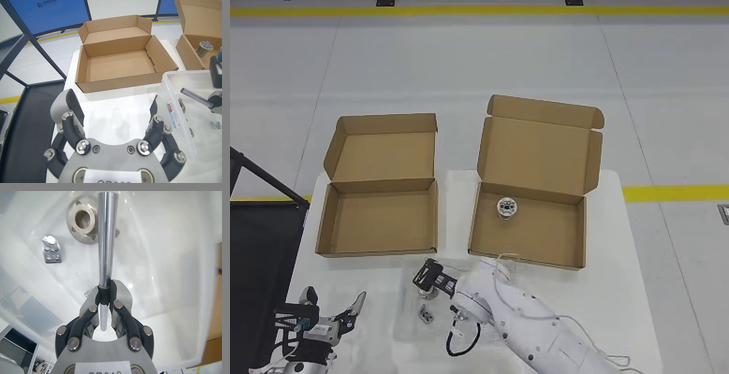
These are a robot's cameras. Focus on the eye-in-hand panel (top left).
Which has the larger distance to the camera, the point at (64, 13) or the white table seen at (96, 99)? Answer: The point at (64, 13).
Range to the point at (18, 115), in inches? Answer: Approx. 19.4 inches.
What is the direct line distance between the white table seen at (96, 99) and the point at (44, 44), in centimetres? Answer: Approx. 202.6 centimetres.
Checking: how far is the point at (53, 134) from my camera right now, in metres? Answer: Approx. 0.257 metres.
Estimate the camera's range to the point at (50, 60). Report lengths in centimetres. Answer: Approx. 43.8 centimetres.
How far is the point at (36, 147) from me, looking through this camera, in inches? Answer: Approx. 14.9 inches.
